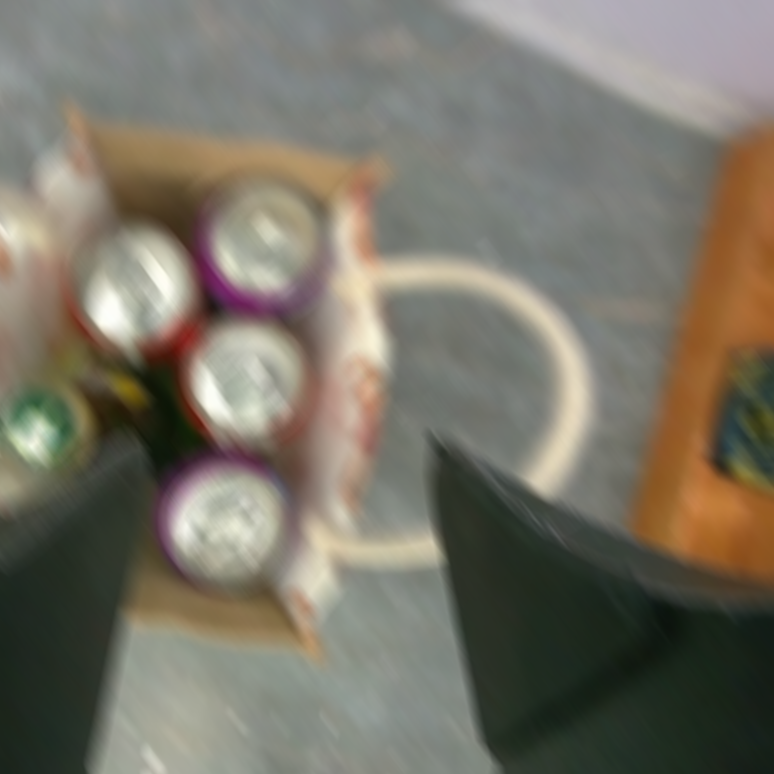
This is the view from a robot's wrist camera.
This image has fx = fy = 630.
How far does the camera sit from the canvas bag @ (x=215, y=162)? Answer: The depth is 27.4 cm.
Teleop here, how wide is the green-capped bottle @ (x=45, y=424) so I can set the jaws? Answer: roughly 2.9 cm
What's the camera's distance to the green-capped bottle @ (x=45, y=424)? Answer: Close to 20.4 cm.
